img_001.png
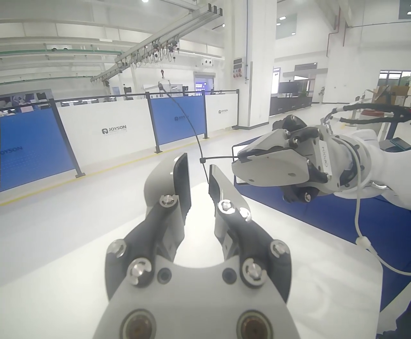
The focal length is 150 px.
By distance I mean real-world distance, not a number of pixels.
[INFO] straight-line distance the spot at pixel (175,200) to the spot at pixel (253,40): 15.7 feet.
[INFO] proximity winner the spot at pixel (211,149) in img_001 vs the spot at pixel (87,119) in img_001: The spot at pixel (87,119) in img_001.
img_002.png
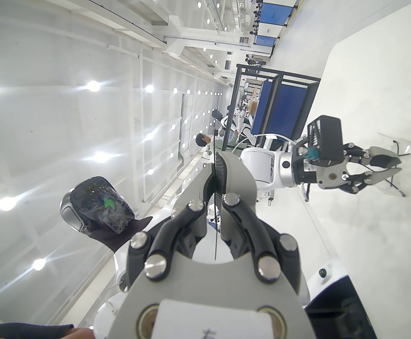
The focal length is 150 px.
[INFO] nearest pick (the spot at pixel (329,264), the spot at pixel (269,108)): The spot at pixel (329,264).
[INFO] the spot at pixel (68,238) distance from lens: 10.6 feet.
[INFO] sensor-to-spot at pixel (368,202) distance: 1.0 feet.
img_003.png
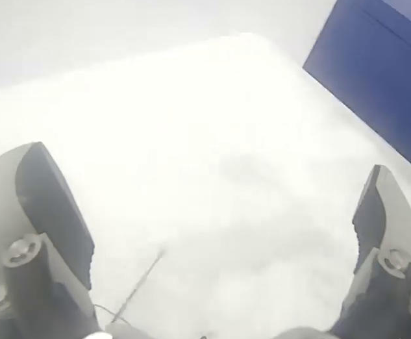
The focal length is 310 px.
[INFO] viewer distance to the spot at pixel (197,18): 6.1 feet.
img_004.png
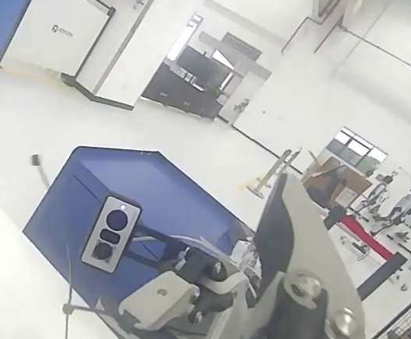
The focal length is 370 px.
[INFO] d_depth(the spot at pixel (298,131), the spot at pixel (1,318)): 22.6 feet.
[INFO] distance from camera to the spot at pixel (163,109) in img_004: 21.2 feet.
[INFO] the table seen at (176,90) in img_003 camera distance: 1.5 feet.
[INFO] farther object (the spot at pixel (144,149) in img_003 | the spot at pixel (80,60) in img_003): The spot at pixel (80,60) in img_003.
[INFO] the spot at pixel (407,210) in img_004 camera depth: 22.6 feet.
